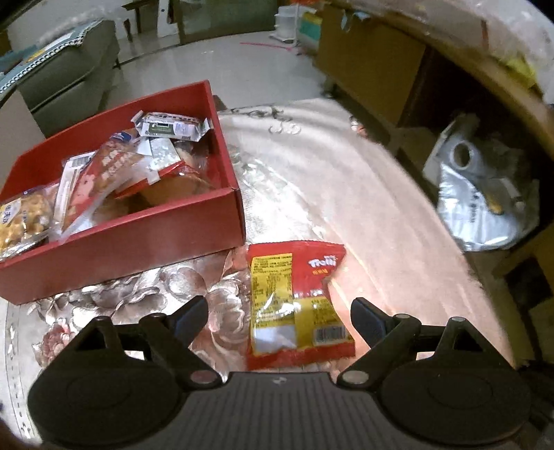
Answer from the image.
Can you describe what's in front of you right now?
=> I'm looking down at a table covered with a floral-patterned cloth, with a red and yellow packet lying between my black gripper fingers. A dark red open box holding several packaged items sits on the left. Beyond the table there are wooden shelves on the right and a tiled floor in the background.
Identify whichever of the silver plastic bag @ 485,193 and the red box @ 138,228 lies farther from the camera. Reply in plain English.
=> As for the silver plastic bag @ 485,193 and the red box @ 138,228, the farther away is the silver plastic bag.
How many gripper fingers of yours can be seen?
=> Two
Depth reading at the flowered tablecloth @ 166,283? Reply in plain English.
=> The distance between the camera and the flowered tablecloth @ 166,283 comes out to 19.6 centimeters.
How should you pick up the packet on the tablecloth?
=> Grip it gently by its sides so the wrapper doesn't tear and the contents aren't crushed.
